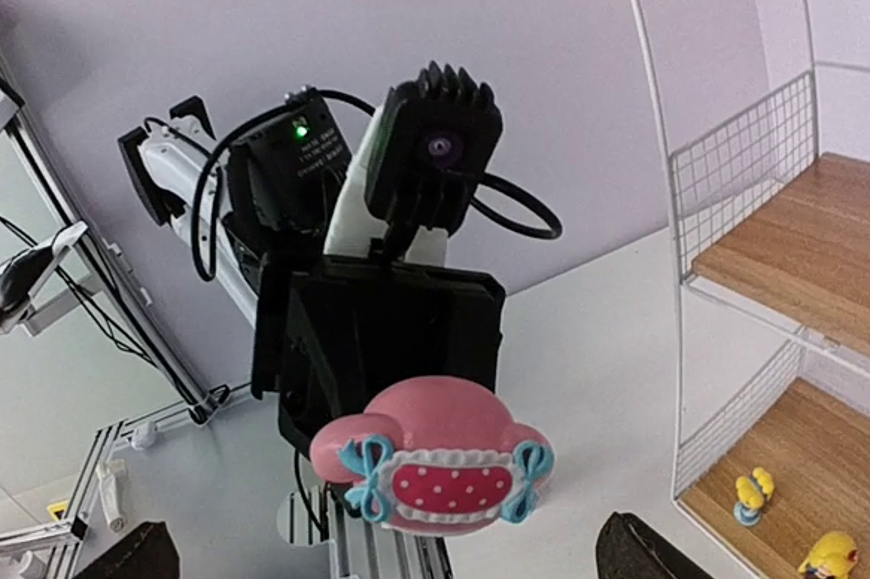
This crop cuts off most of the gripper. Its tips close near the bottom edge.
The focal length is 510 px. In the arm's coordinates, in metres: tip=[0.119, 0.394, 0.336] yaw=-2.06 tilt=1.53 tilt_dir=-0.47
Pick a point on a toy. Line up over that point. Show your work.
Toy: pixel (437, 466)
Spot straight below the gripper: below the picture
Gap right in the picture ≈ 0.014 m
Gap up in the picture ≈ 0.014 m
Picture right, in the arm's axes = (cos(yaw), sin(yaw)) = (cos(-2.06), sin(-2.06)) = (-0.470, -0.883)
Picture up, in the arm's axes = (-sin(yaw), cos(yaw)) = (0.883, -0.470)
Move = gap right * picture right + gap up * picture up = 0.014 * (-0.470, -0.883) + 0.014 * (0.883, -0.470) = (0.006, -0.019) m
Goal = tip + move = (0.119, 0.394) + (0.006, -0.019) = (0.125, 0.375) m
Distance to move = sqrt(0.006^2 + (-0.019)^2) = 0.01992 m
Already lined up (within 0.02 m)? 0.01992 < 0.02, so yes
